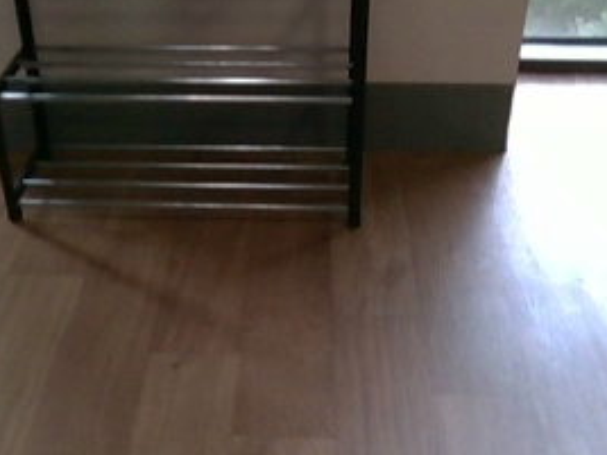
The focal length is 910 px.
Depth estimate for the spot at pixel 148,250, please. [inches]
45 in
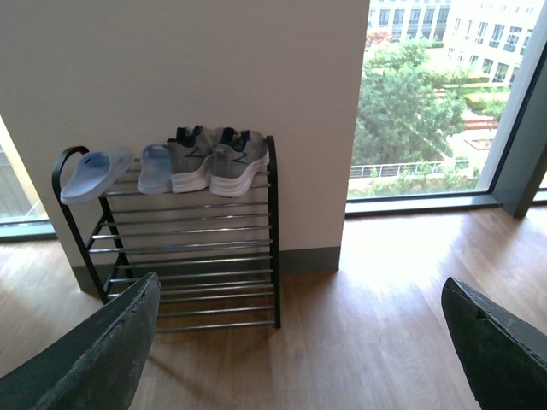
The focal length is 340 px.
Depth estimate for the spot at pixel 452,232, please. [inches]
54 in
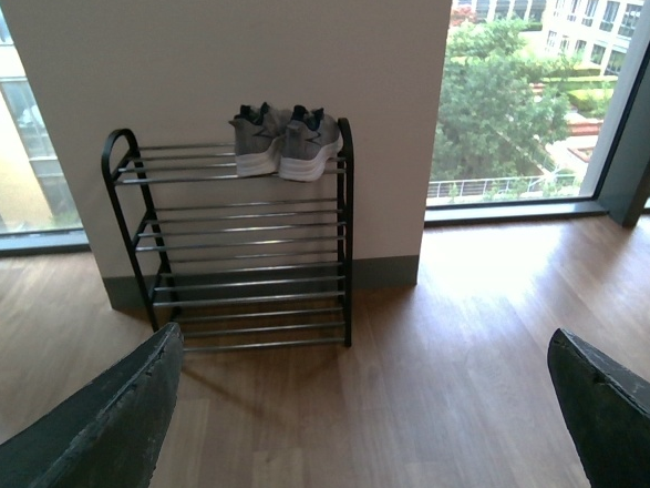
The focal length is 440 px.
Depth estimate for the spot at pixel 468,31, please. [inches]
53 in
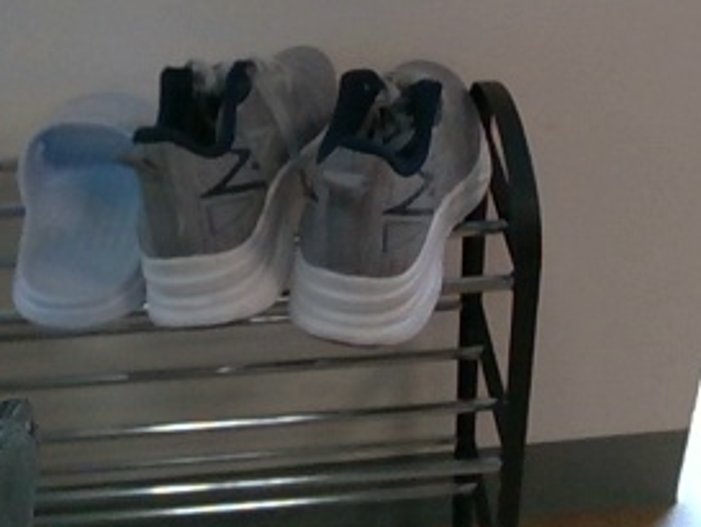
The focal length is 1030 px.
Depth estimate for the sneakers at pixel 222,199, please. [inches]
20 in
